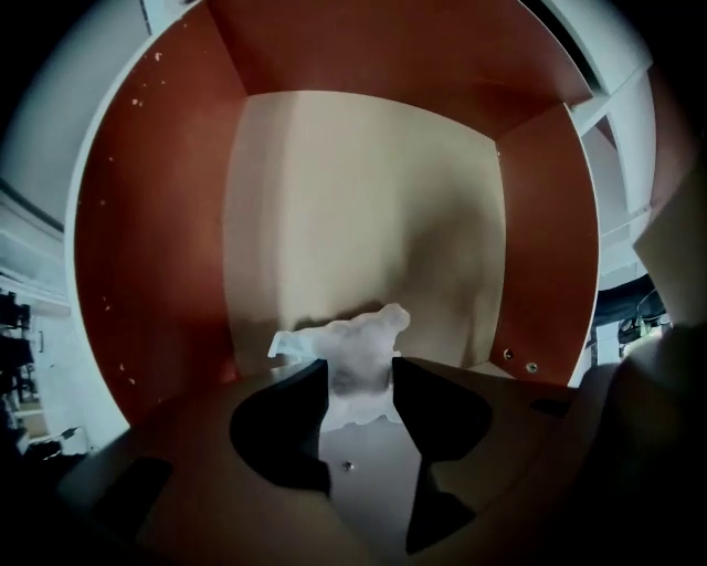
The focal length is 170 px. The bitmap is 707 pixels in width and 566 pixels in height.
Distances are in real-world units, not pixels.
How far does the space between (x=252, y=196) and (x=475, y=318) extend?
0.193 metres

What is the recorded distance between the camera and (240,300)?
95 millimetres

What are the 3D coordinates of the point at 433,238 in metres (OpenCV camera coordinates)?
(0.057, -0.031, 0.111)

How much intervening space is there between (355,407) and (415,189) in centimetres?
15.6

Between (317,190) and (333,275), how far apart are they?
55 millimetres

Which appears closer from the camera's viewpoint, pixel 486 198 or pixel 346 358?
pixel 346 358

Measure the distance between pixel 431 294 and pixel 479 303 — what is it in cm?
5.3

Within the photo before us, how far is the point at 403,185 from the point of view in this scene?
104 mm

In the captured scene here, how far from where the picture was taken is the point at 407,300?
0.368ft

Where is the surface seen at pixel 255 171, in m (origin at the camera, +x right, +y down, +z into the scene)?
(-0.064, -0.071, 0.088)

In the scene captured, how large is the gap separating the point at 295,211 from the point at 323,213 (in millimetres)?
17

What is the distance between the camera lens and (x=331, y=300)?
0.104 metres

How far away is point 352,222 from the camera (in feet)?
0.334

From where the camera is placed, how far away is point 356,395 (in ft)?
0.318

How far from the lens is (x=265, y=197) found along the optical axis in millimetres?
91

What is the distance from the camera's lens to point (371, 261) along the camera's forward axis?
0.106 meters

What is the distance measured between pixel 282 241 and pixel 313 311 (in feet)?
0.156

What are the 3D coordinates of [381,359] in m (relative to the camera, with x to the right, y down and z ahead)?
(0.017, 0.048, 0.096)

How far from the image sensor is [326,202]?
0.098 metres
